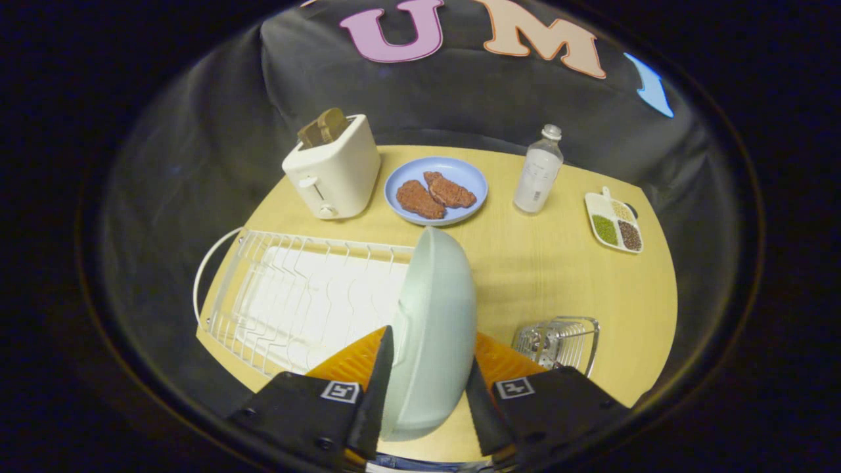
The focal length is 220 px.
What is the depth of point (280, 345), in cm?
25.0
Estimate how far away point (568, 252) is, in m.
0.30
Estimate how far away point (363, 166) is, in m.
0.37
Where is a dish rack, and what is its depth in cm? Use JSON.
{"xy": [307, 294], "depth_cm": 30.6}
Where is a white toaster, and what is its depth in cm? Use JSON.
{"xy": [331, 169], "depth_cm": 29.9}
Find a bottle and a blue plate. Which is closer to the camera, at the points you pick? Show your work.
Bottle: at (544, 158), depth ≈ 25.3 cm
Blue plate: at (454, 168), depth ≈ 43.8 cm
Compare the depths: 25.3 < 43.8
Closer: bottle
